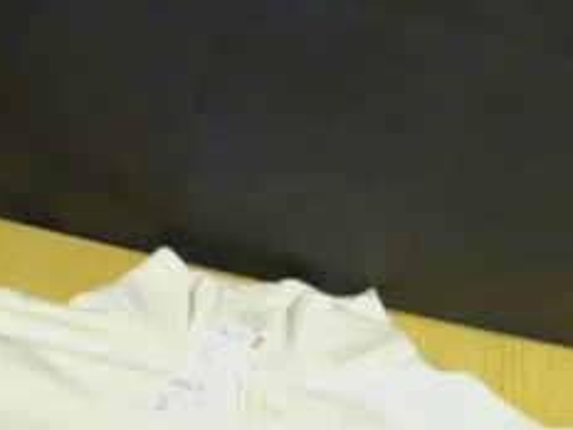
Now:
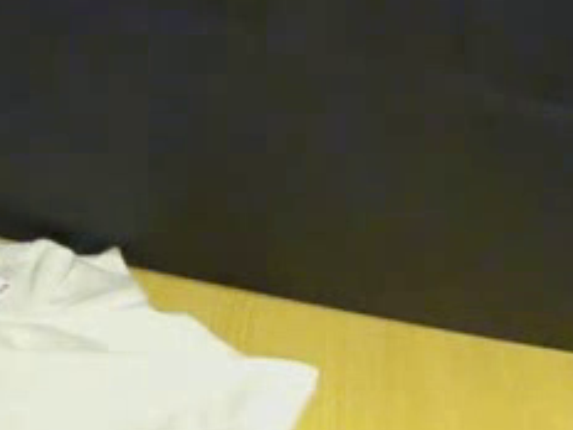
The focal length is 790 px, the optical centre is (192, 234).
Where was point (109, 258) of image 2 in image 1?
[367, 301]
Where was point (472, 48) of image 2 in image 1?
out of view
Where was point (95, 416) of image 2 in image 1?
out of view
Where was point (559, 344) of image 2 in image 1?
out of view
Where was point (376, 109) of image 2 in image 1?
out of view
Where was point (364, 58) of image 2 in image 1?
out of view
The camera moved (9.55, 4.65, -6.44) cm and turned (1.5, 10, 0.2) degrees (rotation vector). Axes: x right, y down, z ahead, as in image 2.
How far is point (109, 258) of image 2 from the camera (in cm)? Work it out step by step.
In image 1: (367, 301)
Lens distortion: too large to triangulate
Estimated depth ≈ 62.0 cm
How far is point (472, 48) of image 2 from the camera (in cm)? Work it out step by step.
In image 1: out of view, so can't triangulate
Estimated depth ≈ 42.3 cm
